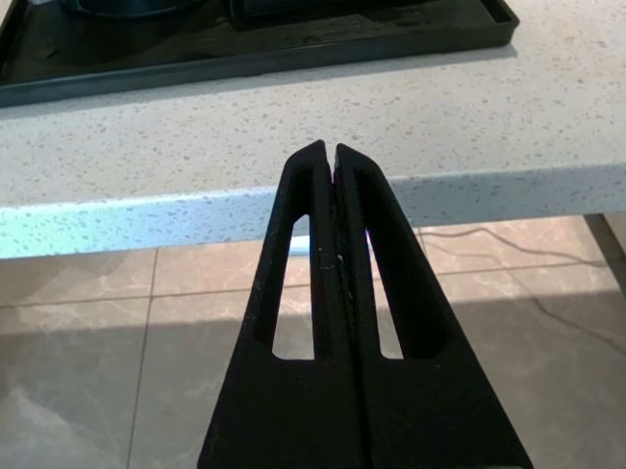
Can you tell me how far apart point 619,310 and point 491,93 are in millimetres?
1066

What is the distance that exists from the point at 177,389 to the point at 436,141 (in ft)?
3.349

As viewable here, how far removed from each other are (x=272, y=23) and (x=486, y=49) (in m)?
0.151

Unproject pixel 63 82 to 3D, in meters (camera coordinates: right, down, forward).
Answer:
(-0.156, -0.096, 0.384)

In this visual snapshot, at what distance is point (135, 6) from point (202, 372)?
94.2 cm

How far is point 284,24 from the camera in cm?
45.2

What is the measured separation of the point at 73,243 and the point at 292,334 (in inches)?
38.52

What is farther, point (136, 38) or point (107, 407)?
point (107, 407)

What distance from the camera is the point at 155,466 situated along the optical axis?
45.95 inches

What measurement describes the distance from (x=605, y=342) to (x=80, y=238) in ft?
3.848

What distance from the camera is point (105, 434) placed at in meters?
1.211

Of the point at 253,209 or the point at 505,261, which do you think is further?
the point at 505,261

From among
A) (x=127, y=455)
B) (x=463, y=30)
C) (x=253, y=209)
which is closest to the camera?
(x=253, y=209)

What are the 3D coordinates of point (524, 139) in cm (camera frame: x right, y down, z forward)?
(12.0, -5.4, 36.4)

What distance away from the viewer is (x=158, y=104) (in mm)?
390

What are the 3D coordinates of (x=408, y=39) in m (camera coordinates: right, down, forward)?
(0.062, -0.128, 0.412)

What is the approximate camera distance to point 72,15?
46.7cm

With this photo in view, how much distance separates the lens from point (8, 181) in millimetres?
344

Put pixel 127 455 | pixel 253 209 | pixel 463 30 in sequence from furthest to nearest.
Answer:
pixel 127 455
pixel 463 30
pixel 253 209

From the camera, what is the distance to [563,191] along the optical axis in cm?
35.3

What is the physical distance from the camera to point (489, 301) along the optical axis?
133.3cm

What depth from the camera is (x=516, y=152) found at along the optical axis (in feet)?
1.169
